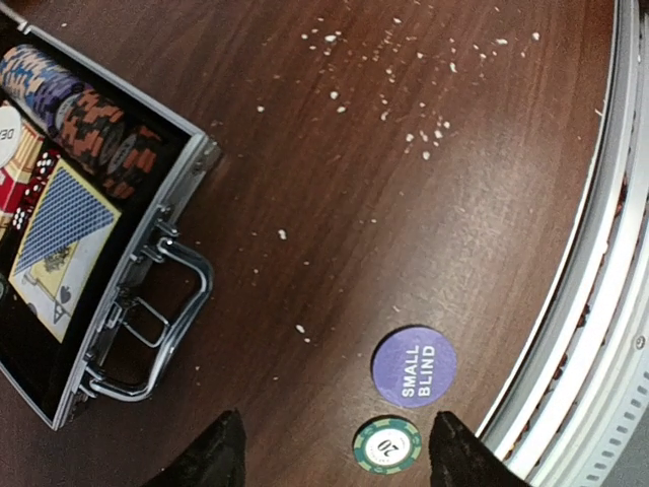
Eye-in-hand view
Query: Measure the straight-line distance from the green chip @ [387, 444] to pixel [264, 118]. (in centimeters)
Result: 19.8 centimeters
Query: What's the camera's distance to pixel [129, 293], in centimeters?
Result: 16.1 centimeters
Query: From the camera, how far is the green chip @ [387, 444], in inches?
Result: 6.8 inches
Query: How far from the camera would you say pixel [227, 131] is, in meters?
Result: 0.177 meters
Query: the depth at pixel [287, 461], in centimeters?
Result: 17.7 centimeters
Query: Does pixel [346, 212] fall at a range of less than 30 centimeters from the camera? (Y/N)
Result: Y
